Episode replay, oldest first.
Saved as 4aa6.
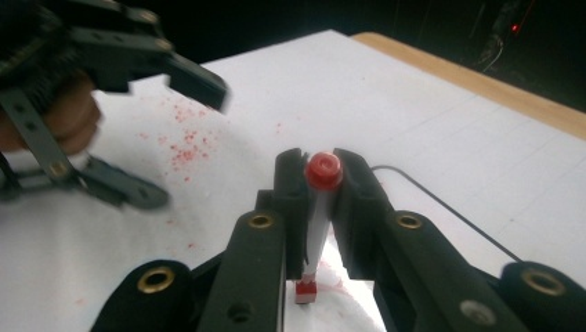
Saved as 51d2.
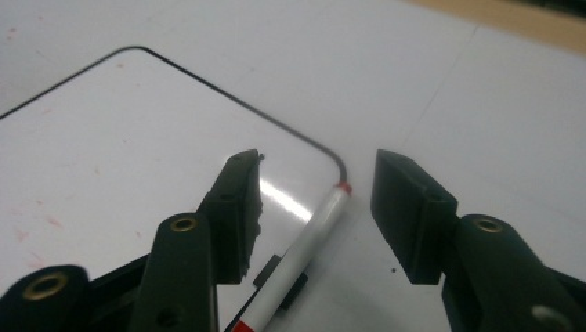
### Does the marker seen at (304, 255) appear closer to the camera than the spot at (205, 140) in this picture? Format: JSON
{"answer": true}

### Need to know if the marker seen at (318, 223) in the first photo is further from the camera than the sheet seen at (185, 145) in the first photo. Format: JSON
{"answer": false}

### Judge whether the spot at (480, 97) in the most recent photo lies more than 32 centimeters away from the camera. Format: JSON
{"answer": false}

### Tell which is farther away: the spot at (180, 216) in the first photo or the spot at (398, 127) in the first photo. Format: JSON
{"answer": "spot at (398, 127) in the first photo"}

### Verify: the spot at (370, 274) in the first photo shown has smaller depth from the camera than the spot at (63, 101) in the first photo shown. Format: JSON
{"answer": true}

